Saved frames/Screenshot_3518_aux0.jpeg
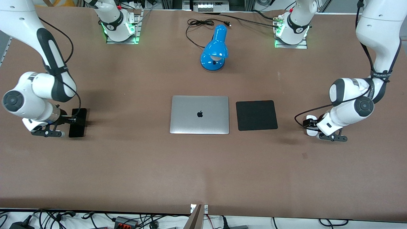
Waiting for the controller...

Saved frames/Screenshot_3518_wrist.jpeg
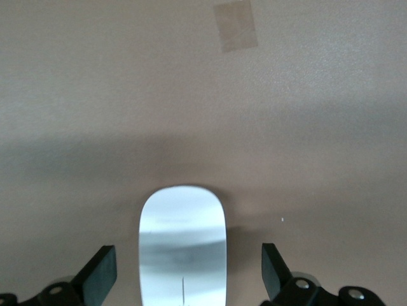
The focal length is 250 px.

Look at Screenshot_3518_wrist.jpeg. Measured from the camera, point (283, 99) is 16.4 centimeters away.
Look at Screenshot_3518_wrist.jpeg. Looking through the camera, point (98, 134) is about 16.4 centimeters away.
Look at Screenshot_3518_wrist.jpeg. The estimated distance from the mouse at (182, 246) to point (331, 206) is 10.9 centimeters.
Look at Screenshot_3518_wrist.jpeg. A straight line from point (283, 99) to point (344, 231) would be 10.7 centimeters long.
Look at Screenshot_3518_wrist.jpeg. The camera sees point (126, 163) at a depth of 16.8 centimeters.
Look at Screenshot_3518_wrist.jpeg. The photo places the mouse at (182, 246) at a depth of 16.1 centimeters.
